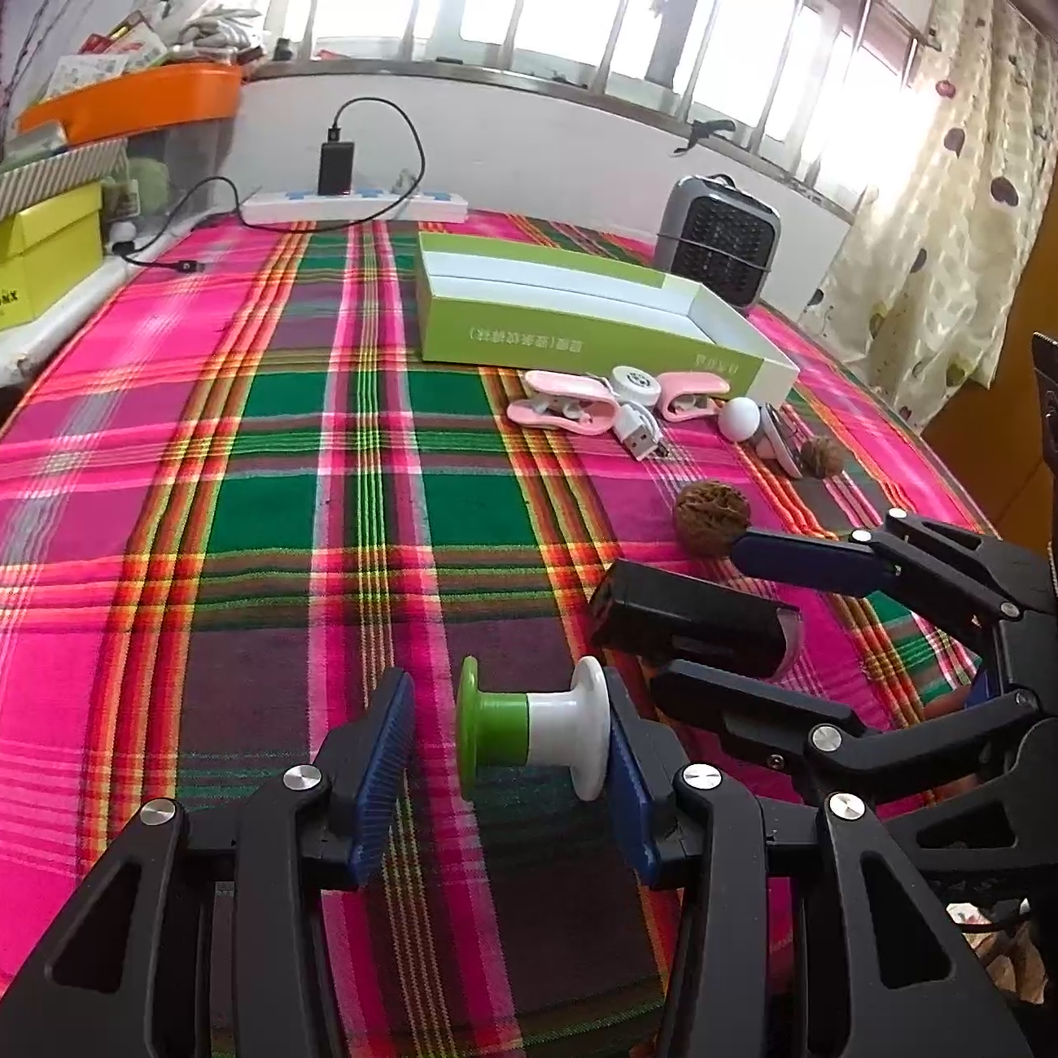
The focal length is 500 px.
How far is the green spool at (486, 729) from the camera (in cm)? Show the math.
True size ≈ 1.5 cm
Opposite edges: (456, 729), (529, 729)
Size in pixels = 529 - 456 = 73 px
Depth = focal length * true size / size in pixels = 500 * 1.5 / 73 = 10.3 cm
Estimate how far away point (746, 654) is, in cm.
13.1
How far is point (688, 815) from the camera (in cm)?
7.1
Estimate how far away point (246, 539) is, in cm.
14.8
